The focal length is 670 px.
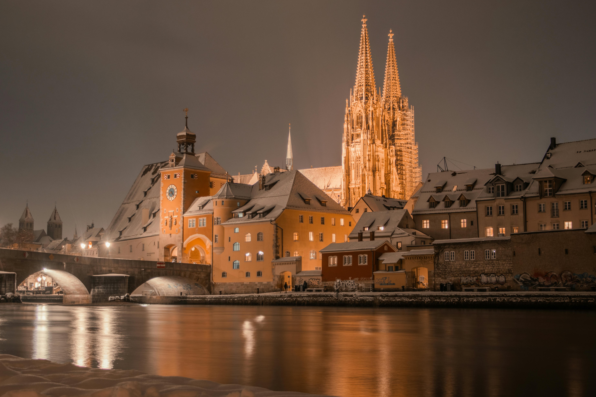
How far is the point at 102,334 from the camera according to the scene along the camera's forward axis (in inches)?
1024

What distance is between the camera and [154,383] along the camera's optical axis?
1043cm

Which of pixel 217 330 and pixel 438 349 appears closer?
pixel 438 349

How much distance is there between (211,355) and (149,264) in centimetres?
5997

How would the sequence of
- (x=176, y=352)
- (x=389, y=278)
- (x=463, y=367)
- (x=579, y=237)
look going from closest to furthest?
1. (x=463, y=367)
2. (x=176, y=352)
3. (x=579, y=237)
4. (x=389, y=278)

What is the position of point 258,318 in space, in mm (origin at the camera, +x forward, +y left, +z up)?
(40499, 2401, -7293)

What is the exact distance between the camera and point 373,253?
214 ft

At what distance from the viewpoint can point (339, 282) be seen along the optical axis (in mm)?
67017

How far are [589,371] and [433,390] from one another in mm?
5102

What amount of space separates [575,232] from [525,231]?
15.5 metres

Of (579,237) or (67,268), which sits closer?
(579,237)

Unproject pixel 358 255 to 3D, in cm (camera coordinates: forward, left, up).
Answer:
(6662, -600, -563)

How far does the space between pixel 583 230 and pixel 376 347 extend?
1259 inches

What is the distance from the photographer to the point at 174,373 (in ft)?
46.3

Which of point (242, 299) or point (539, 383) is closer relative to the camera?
point (539, 383)

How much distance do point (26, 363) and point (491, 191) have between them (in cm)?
5994

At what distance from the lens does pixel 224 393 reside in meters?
9.67

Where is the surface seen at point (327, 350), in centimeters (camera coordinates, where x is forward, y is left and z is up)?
(2015, -87, -456)

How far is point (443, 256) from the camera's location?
56769 mm

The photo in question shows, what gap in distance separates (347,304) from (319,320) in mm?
21136

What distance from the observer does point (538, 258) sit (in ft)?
163

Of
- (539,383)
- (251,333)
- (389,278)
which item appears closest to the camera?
(539,383)

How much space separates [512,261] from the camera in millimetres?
51649
